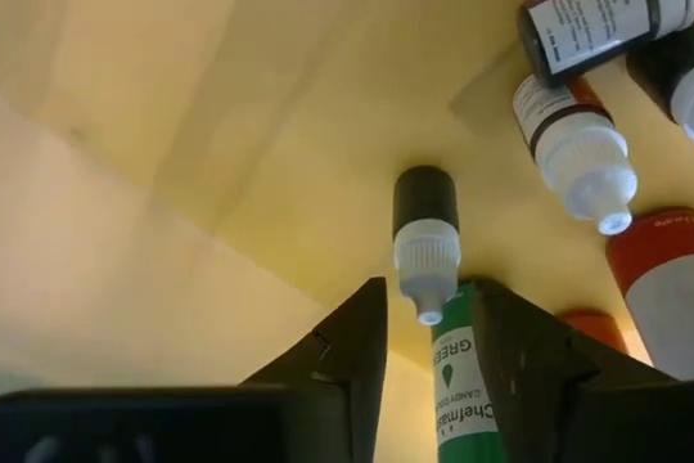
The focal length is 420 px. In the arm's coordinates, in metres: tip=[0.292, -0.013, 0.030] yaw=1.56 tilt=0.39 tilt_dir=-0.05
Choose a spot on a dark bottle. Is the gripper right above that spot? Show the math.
Dark bottle: pixel (423, 238)
Spot straight below the gripper: (437, 299)
Gap right in the picture ~ -0.004 m
Gap up in the picture ~ 0.016 m
Picture right, in the arm's axes = (cos(yaw), sin(yaw)) = (cos(1.56), sin(1.56)) = (0.011, 1.000)
Picture up, in the arm's axes = (-sin(yaw), cos(yaw)) = (-1.000, 0.011)
Move = gap right * picture right + gap up * picture up = -0.004 * (0.011, 1.000) + 0.016 * (-1.000, 0.011) = (-0.016, -0.004) m
Goal = tip + move = (0.292, -0.013) + (-0.016, -0.004) = (0.276, -0.017) m
Distance to move = sqrt((-0.016)**2 + (-0.004)**2) = 0.016 m
Lined up (within 0.02 m)? 0.016 < 0.02, so yes
